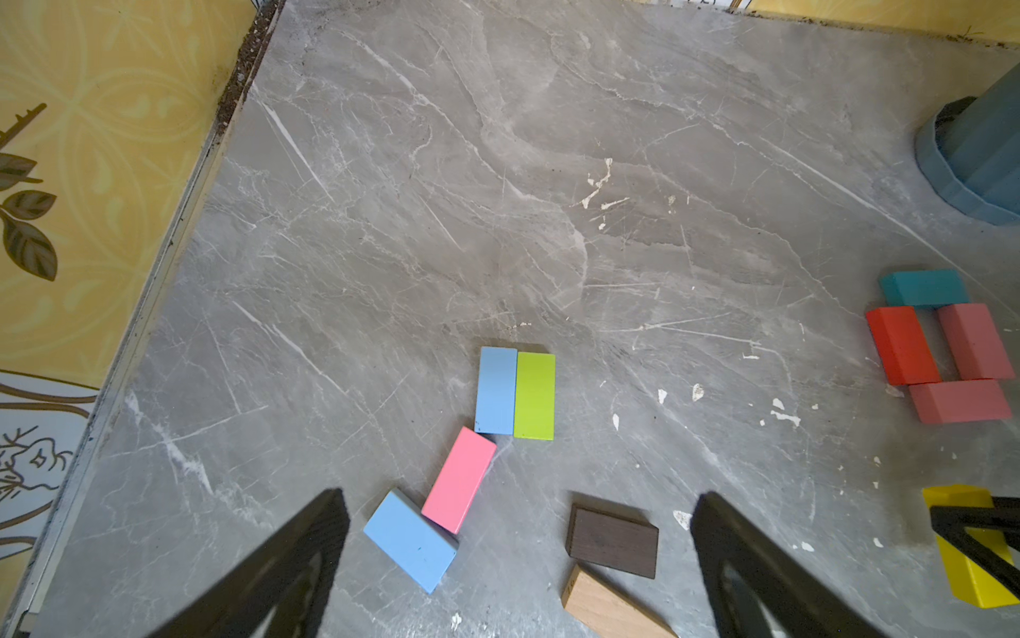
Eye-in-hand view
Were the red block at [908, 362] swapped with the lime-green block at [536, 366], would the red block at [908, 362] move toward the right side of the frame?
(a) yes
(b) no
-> b
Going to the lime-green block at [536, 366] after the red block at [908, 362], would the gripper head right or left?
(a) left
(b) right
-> a
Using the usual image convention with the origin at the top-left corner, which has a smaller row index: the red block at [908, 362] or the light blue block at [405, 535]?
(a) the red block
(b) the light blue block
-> a
